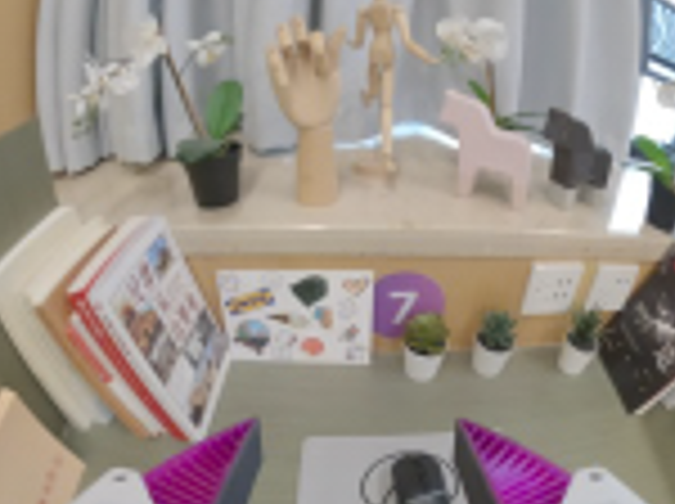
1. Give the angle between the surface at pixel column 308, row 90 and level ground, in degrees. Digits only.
81
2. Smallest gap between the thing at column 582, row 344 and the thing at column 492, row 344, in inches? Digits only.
3.4
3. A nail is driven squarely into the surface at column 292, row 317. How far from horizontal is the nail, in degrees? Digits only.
9
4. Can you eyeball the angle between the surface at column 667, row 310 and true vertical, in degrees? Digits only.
27
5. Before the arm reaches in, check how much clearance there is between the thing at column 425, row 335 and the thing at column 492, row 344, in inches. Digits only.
1.7
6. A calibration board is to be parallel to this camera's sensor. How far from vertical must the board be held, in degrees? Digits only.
31
